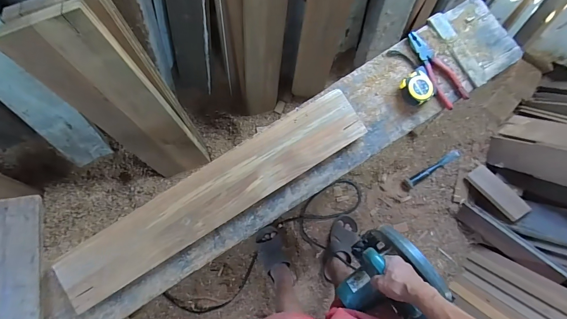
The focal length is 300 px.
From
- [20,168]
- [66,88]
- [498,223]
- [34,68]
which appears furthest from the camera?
[498,223]

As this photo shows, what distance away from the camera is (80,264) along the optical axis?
571 mm

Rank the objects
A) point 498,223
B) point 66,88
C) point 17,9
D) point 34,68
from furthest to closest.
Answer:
point 498,223, point 66,88, point 34,68, point 17,9

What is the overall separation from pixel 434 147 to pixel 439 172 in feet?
0.335

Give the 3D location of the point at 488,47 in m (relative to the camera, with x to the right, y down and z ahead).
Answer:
(0.463, -0.254, 0.716)

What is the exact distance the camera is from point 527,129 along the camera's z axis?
1.149 m

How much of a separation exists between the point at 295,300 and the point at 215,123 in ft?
2.248

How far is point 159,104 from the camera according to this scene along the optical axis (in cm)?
77.4

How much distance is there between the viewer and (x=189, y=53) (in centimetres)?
91.2

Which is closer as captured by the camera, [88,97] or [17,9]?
[17,9]

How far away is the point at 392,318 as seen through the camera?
663 mm

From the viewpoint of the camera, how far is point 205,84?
1.026 meters

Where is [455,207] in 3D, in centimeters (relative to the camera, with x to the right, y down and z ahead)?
(68.1, 19.3, 125.3)

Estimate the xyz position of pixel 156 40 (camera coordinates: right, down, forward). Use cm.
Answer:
(-33.8, -31.7, 79.1)

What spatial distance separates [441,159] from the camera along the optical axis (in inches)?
49.31

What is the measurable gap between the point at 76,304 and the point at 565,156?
4.768ft

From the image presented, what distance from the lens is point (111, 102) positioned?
2.388 ft

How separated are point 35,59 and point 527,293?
1545 millimetres

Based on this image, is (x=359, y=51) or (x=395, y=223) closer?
(x=359, y=51)

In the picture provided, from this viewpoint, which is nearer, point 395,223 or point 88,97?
point 88,97

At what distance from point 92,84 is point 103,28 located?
14.9 centimetres

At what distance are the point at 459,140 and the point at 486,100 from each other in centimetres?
17.8

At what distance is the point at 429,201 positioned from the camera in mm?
1264
